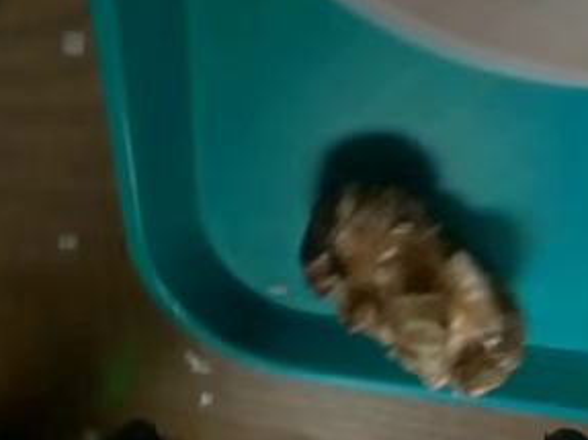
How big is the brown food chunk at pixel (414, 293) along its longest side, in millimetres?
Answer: roughly 62 millimeters
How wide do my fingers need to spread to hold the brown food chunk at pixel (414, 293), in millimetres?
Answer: roughly 32 millimeters
